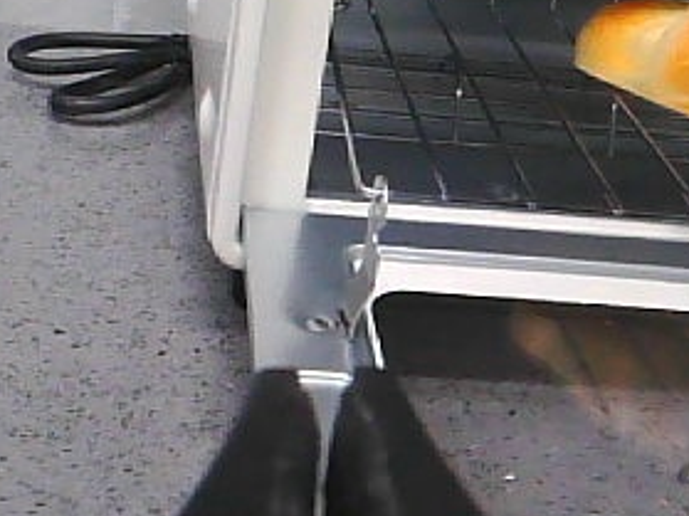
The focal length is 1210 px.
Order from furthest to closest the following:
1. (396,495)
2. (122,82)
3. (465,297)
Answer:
(122,82)
(465,297)
(396,495)

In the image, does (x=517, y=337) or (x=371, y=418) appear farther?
(x=517, y=337)

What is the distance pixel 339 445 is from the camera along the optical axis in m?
0.097

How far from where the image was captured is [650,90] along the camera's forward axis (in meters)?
0.362

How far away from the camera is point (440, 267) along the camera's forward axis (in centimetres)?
34.6

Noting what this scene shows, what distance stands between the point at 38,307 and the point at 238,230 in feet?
0.227

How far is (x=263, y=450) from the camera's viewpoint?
0.313 ft

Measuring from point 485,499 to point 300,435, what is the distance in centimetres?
23.1

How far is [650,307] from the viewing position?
1.129 ft

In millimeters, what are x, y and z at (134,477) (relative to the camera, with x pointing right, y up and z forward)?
(-52, -54, 312)

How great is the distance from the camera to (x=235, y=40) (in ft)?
1.041

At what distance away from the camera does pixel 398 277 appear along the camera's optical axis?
33.6cm

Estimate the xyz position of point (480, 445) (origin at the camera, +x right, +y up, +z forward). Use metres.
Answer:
(0.037, -0.050, 0.339)

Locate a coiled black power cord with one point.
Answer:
(100, 75)

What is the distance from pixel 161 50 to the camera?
53.8 centimetres

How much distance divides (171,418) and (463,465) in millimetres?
79

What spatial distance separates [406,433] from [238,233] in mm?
255

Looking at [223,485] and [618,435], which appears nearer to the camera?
[223,485]
